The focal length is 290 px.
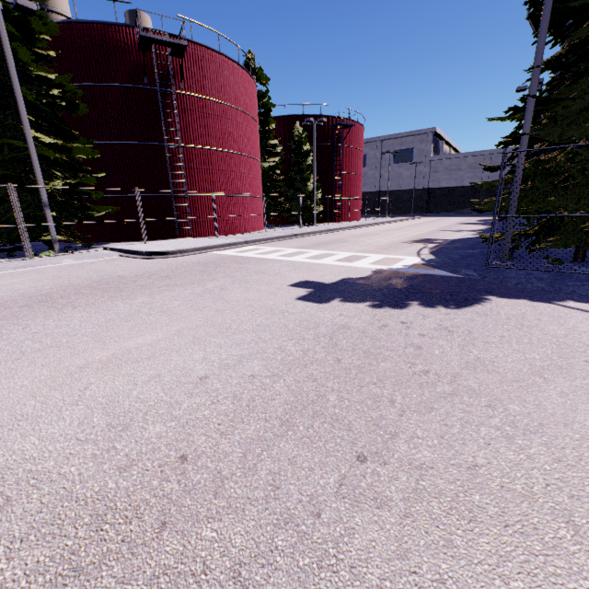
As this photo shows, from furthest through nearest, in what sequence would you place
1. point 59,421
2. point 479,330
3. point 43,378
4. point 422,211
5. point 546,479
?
point 422,211, point 479,330, point 43,378, point 59,421, point 546,479

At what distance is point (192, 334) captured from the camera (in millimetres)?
4836

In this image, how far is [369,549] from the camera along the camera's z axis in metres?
1.73

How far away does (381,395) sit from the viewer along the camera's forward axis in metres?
3.14

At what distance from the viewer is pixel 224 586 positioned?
1.58 m

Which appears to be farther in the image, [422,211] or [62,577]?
[422,211]

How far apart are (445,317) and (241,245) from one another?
13.0 metres

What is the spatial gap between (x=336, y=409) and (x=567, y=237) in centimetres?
988

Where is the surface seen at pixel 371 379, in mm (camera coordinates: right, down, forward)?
(896, 993, 3436)

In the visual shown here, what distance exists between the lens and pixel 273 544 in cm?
177

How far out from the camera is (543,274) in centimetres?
769

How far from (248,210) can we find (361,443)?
24.1 metres

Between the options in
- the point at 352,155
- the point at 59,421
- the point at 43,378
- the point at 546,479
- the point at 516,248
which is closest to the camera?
the point at 546,479

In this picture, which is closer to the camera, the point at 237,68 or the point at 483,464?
the point at 483,464

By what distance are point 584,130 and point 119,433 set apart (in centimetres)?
1165

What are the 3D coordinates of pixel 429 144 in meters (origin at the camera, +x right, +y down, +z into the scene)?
(26.02, -28.87, 56.84)

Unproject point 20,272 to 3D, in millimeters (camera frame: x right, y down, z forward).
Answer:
(-9805, -775, 10547)

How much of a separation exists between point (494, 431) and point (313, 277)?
6360mm

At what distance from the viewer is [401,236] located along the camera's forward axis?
19.9m

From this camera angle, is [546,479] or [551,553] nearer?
[551,553]

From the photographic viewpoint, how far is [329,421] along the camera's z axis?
9.14 feet

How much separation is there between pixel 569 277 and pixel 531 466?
24.2 feet

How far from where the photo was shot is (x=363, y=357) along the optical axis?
395 centimetres
